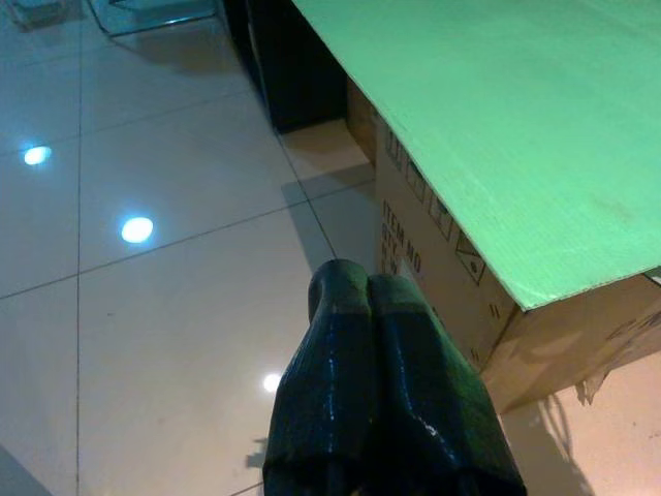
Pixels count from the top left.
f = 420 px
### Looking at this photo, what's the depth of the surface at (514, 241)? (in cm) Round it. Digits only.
22

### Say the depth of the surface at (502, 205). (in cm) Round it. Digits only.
24

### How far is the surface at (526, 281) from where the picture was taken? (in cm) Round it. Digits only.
21

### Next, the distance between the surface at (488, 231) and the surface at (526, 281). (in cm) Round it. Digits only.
3

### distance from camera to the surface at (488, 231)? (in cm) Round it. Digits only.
23

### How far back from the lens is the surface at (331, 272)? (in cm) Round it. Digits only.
9

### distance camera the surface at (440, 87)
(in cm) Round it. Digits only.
32

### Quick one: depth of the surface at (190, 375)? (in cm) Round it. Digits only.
78

